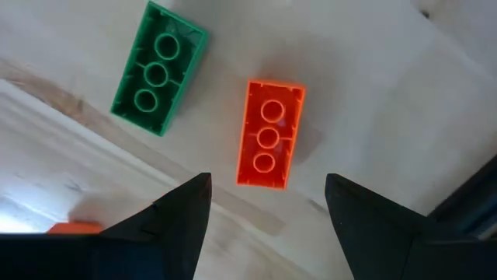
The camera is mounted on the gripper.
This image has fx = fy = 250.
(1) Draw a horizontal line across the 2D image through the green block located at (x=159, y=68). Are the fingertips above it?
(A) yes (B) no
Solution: B
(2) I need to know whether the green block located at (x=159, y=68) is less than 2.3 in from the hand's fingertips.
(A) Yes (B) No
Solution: B
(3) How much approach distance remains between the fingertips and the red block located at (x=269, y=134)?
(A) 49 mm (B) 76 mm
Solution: A
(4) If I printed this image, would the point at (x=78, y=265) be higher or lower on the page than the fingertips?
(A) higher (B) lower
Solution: B
